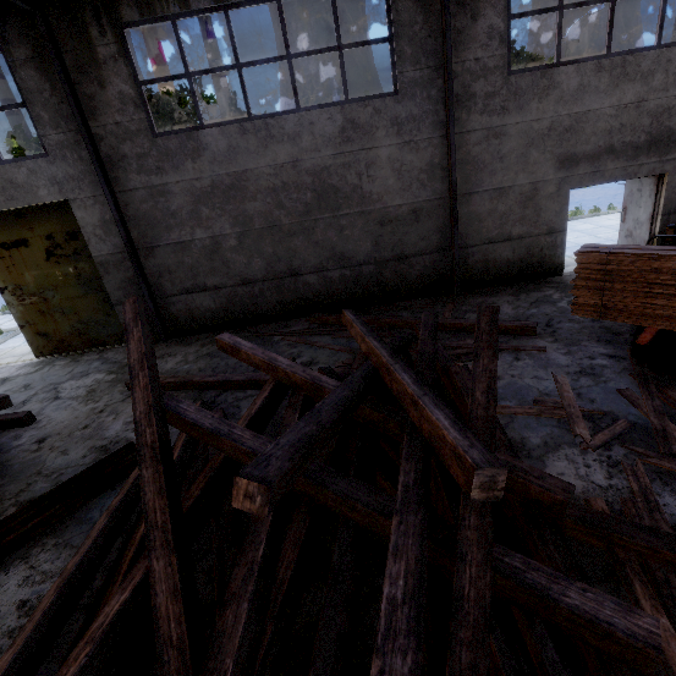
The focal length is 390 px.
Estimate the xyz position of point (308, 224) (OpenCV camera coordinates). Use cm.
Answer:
(-72, -282, 980)

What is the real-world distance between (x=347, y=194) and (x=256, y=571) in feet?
27.8

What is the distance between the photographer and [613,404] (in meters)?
5.41

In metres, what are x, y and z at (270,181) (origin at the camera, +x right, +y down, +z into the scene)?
(-1.58, -3.71, 9.39)

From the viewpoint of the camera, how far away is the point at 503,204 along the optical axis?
31.8 feet

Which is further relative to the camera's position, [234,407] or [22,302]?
[22,302]

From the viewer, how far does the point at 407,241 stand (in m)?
10.00

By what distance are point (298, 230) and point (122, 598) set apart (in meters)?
8.26

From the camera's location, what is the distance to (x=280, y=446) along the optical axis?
2.83 metres

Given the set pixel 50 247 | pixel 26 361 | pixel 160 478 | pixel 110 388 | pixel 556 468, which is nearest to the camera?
pixel 160 478

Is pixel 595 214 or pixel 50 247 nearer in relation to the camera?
pixel 50 247

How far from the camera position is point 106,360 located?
1034cm

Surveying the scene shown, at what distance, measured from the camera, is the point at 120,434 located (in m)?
6.91

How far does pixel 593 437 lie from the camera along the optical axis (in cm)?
484

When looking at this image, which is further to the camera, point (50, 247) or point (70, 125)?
point (50, 247)

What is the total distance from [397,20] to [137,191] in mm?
6867

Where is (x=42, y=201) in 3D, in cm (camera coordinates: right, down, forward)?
(-698, -323, 950)

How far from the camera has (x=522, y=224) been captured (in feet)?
32.4

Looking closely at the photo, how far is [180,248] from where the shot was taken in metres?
9.99

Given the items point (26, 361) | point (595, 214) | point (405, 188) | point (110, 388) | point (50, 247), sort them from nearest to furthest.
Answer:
point (110, 388) < point (405, 188) < point (50, 247) < point (26, 361) < point (595, 214)

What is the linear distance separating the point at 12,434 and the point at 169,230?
17.7 feet

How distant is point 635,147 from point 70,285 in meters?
14.6

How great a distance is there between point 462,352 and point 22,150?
1223 inches
